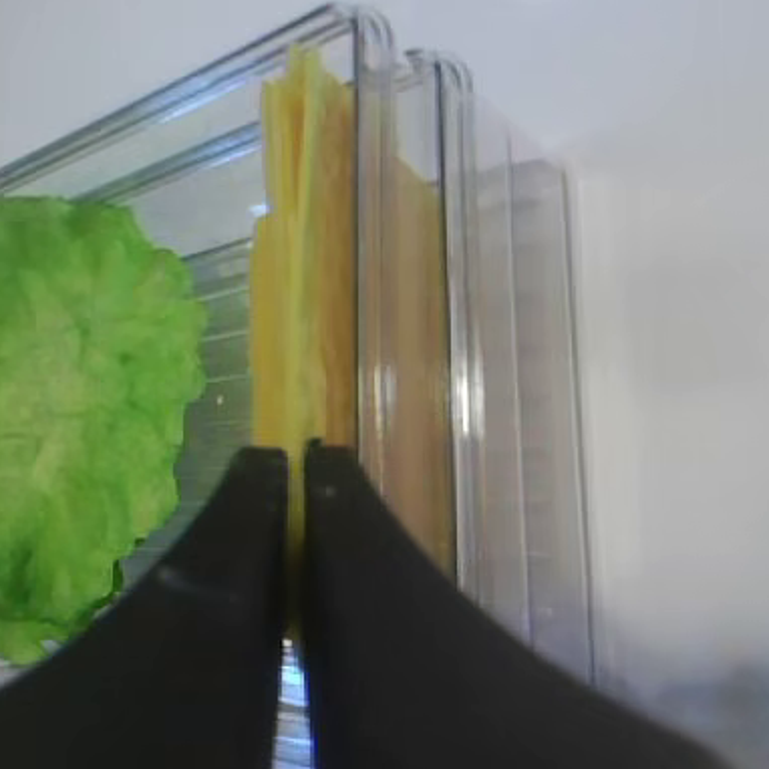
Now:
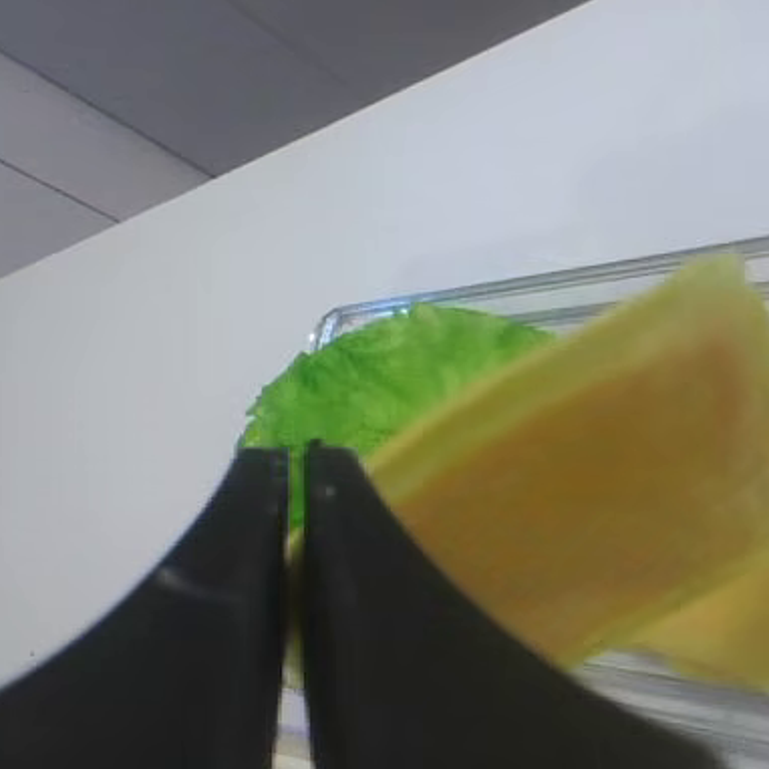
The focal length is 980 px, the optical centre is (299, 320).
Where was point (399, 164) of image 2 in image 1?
[32, 24]
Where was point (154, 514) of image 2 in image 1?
out of view
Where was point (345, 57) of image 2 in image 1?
out of view
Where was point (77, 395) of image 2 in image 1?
out of view
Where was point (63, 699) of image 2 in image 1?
on the gripper
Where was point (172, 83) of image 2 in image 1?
out of view
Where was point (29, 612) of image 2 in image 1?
out of view
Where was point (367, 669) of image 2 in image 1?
on the gripper
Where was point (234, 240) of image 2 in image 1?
out of view
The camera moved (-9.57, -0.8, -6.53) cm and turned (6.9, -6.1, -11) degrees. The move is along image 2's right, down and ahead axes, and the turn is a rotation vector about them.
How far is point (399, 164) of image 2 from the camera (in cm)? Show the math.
In image 1: (32, 24)
Lens distortion: small
With the camera's turn undone = (32, 24) rotated by (-6.9, 6.1, 11) degrees = (194, 120)
Shift in x = 194 - 399 = -205 px
Pixels from centre = 194 - 299 = -105 px
Depth = (focal length * move right - pixels from centre * move ahead) / shift = (980 * (-9.57) - (-105) * (-6.53)) / (-205) = (-9378.6 - 685.65) / (-205) = -10064.25 / (-205) = 49.1 cm
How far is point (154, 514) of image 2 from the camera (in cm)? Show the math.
In image 1: out of view, so can't triangulate
Estimated depth ~ 53.8 cm
